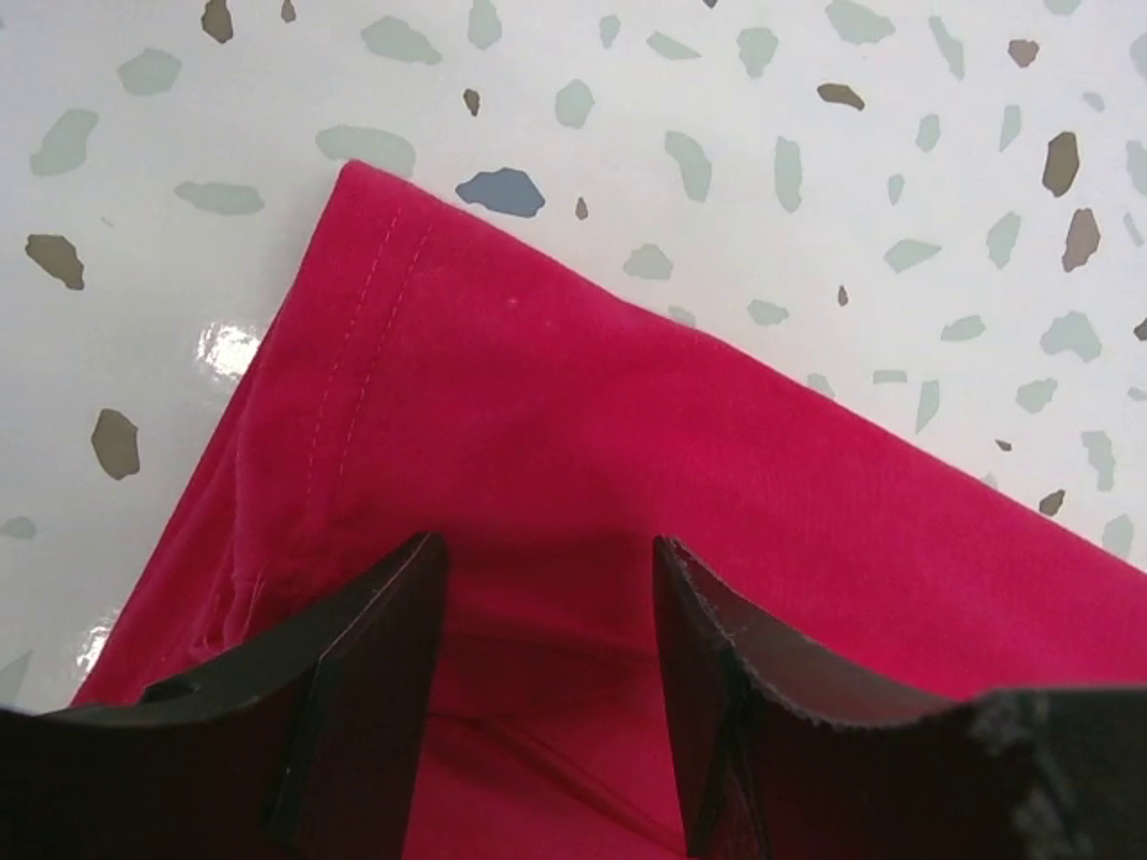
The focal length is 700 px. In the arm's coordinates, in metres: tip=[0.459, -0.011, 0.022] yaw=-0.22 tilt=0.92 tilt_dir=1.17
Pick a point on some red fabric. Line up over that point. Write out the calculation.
Red fabric: pixel (443, 384)
Going straight down, the gripper lands at: (542, 548)
Gap right in the image ≈ -0.022 m
Gap up in the image ≈ 0.035 m
Image right, in the arm's axes = (cos(yaw), sin(yaw)) = (cos(-0.22), sin(-0.22)) = (0.976, -0.218)
Image up, in the arm's axes = (-sin(yaw), cos(yaw)) = (0.218, 0.976)
Move = gap right × image right + gap up × image up = -0.022 × (0.976, -0.218) + 0.035 × (0.218, 0.976) = (-0.014, 0.039) m
New position = tip + move = (0.459, -0.011) + (-0.014, 0.039) = (0.445, 0.028) m
Length of the move = √((-0.014)² + 0.039²) = 0.041 m
Lined up to begin with (within 0.02 m)? 0.041 ≥ 0.02, so no
